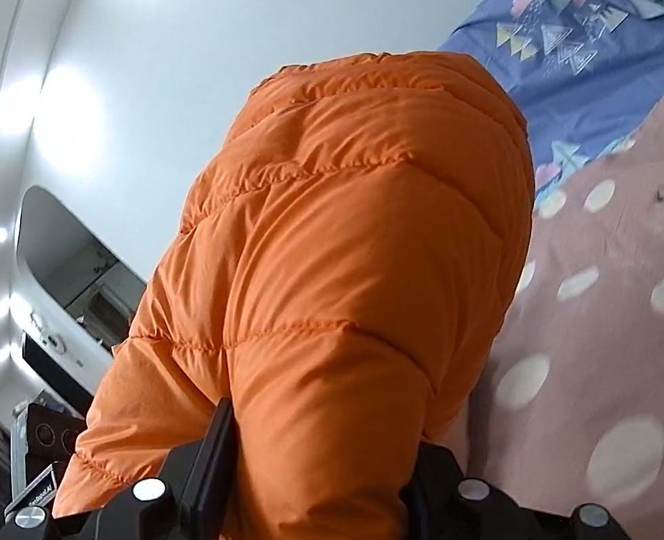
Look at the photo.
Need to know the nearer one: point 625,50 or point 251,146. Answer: point 251,146
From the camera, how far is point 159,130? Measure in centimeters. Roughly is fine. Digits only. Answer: 158
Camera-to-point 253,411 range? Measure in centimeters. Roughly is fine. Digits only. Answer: 9
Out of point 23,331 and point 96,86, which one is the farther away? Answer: point 23,331
